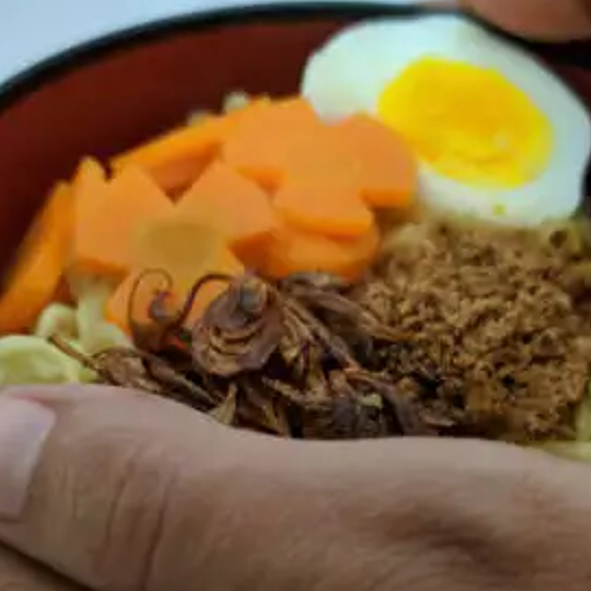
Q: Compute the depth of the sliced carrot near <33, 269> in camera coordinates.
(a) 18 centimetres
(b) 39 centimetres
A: (b) 39 centimetres
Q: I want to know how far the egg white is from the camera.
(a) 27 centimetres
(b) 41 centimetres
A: (b) 41 centimetres
